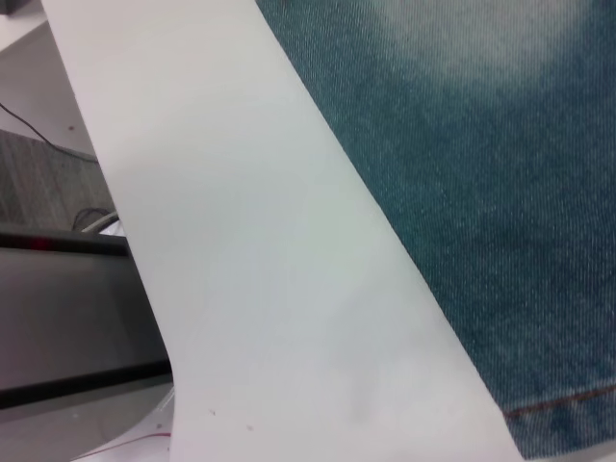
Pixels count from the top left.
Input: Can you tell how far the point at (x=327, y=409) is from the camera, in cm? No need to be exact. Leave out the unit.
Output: 23
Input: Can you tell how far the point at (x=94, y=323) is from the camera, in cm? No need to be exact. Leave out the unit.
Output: 59
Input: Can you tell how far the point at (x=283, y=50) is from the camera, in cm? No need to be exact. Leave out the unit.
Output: 25
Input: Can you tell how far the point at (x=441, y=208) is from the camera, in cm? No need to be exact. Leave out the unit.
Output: 21
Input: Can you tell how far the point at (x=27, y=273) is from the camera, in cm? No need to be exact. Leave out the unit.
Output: 55
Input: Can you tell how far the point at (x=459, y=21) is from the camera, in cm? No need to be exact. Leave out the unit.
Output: 22
